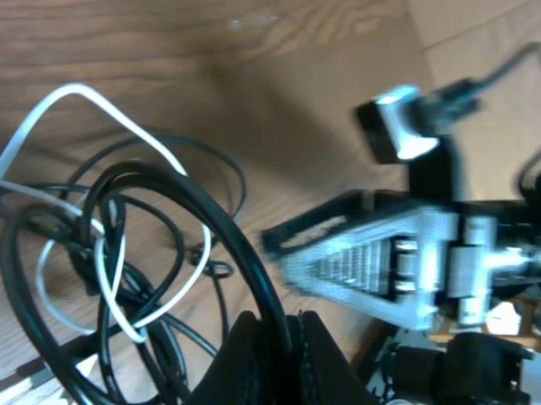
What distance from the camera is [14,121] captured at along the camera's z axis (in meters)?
0.248

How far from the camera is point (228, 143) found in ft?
1.219

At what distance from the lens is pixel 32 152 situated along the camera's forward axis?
9.94 inches

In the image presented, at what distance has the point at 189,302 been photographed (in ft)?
1.028

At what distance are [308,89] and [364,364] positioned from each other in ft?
1.171

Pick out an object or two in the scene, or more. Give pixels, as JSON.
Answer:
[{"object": "black cable", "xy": [238, 253]}, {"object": "white cable", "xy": [120, 265]}]

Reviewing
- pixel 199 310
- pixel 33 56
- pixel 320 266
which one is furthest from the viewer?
pixel 199 310

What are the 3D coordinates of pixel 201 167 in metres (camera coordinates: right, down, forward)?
(-0.064, -0.033, 0.344)

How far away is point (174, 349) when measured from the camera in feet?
0.843

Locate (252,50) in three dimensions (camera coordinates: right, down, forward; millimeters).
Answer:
(-20, -173, 417)

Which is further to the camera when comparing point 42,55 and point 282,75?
point 282,75

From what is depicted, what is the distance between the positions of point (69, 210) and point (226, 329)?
0.554ft

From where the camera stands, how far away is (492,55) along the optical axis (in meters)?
0.723

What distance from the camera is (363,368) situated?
44.5 centimetres

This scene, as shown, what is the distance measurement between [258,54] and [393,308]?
1.108 feet

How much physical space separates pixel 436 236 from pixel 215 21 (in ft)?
1.067

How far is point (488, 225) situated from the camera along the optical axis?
0.174 m

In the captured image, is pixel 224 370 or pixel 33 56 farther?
pixel 33 56
